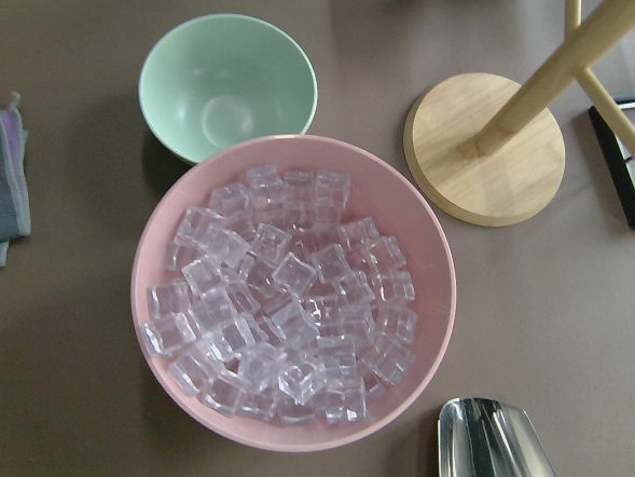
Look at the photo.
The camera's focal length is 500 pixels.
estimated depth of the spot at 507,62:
518 mm
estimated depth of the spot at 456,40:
519 mm
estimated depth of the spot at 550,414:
411 mm
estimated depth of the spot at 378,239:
375 mm
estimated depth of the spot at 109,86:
453 mm
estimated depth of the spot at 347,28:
506 mm
